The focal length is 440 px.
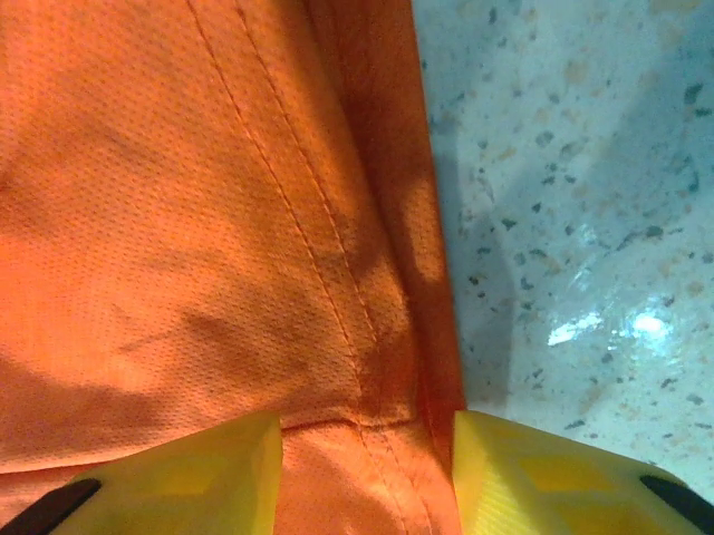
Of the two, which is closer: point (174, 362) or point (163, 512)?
point (163, 512)

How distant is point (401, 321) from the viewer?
0.093 metres

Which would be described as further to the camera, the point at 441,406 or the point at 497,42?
the point at 441,406

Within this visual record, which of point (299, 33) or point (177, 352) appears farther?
point (177, 352)

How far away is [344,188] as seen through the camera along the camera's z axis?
8.4 centimetres

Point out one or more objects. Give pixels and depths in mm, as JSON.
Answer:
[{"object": "t-shirt", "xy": [167, 223], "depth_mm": 90}]

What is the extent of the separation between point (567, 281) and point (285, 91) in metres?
0.066

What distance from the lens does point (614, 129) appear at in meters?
0.077

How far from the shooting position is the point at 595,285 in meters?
0.088

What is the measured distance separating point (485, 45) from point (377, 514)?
0.365 feet

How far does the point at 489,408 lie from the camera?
0.332 ft

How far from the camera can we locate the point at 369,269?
0.090m

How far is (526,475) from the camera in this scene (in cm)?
6.5

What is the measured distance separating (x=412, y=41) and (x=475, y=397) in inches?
2.99

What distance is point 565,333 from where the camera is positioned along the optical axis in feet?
0.302

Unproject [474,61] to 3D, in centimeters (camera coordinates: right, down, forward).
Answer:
(2.1, -3.7, 7.7)

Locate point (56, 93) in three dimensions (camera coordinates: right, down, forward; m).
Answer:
(-0.058, -0.035, 0.083)

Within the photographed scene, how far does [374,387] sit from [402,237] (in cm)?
3.5
